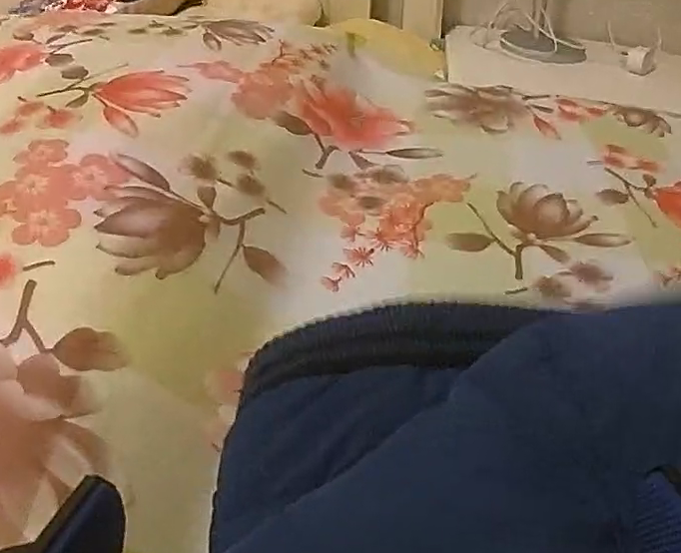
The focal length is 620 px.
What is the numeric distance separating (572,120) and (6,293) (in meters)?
0.367

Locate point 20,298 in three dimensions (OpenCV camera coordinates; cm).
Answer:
(-11.3, 0.7, 19.6)

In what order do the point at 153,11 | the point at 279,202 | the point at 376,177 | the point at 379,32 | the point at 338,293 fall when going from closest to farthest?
the point at 338,293
the point at 279,202
the point at 376,177
the point at 153,11
the point at 379,32

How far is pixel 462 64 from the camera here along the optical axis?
3.040ft

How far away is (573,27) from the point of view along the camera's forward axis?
1049 millimetres

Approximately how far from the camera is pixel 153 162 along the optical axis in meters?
0.268

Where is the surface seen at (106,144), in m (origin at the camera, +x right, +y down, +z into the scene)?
(-0.109, -0.062, 0.268)

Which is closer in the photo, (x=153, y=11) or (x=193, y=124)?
(x=193, y=124)

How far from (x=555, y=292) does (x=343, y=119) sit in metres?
0.179

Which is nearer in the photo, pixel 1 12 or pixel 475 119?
pixel 475 119

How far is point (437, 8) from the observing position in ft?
3.364

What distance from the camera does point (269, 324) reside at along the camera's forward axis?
242 mm

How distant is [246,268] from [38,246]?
0.086 meters

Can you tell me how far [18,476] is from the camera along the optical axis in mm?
154

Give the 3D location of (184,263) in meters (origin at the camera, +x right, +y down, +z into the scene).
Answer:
(-0.061, -0.006, 0.237)

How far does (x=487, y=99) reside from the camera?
0.423 m

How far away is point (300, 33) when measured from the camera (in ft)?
1.397

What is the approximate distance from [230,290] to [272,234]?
4.5cm

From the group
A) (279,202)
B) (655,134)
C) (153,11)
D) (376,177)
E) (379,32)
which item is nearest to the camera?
(279,202)

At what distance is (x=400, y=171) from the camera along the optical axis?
1.117ft

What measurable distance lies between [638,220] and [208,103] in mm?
241

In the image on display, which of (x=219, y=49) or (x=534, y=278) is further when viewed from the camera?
(x=219, y=49)

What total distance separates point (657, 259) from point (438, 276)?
0.115 metres
